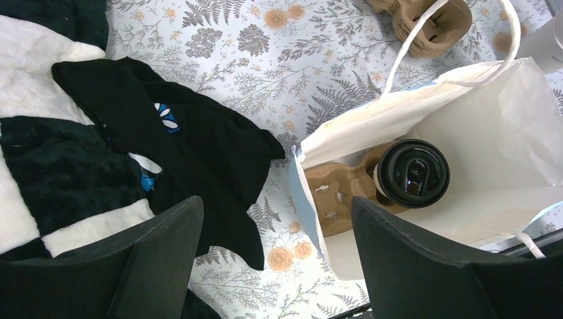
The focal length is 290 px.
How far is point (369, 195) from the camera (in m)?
0.442
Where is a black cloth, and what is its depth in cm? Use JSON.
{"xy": [214, 155], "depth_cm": 45.8}
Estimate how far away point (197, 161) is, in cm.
42.8
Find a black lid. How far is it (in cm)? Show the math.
Pixel: (413, 169)
Edge pixels: (377, 173), (449, 173)
Apparent size = 449 - 377 = 72 px
Actual size ≈ 8.7 cm
Depth = focal length * actual size / apparent size = 290 * 8.7 / 72 = 35.0 cm
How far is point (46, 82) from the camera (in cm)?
36.6
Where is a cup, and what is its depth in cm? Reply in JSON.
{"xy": [542, 43], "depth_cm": 43.9}
